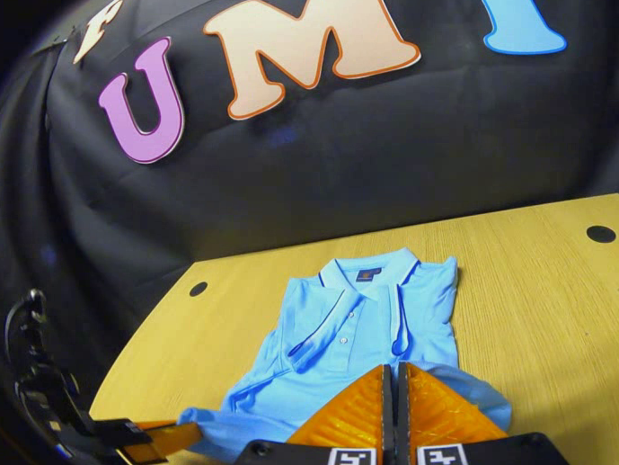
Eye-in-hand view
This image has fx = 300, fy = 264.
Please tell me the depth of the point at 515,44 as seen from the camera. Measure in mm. around 287 mm
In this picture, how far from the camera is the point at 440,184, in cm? around 47.9 cm
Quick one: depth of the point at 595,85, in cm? around 26.0 cm
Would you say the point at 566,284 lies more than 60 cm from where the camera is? no
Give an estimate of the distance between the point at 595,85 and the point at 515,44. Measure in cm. around 19.6 cm
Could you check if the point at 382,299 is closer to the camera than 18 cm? no
